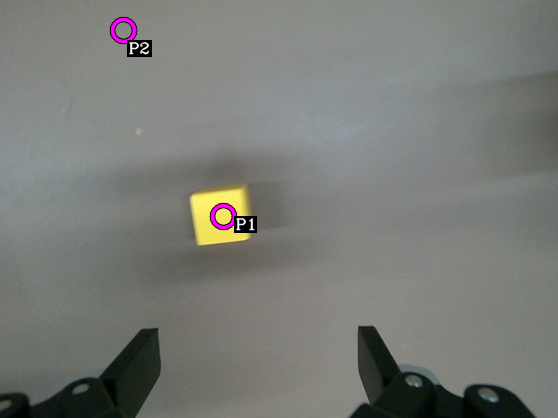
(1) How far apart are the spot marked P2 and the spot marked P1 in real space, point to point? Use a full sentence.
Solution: The distance separating the spot marked P2 and the spot marked P1 is roughly 21.4 cm.
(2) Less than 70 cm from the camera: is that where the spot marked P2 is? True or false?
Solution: True.
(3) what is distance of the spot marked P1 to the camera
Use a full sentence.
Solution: The depth of the spot marked P1 is 32.0 cm.
